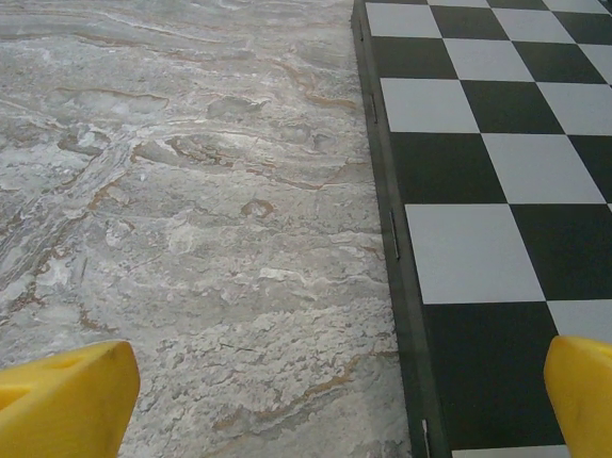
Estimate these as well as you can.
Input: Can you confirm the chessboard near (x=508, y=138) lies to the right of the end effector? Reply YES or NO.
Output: YES
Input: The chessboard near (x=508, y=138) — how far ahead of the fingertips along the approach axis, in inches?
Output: 4.1 inches
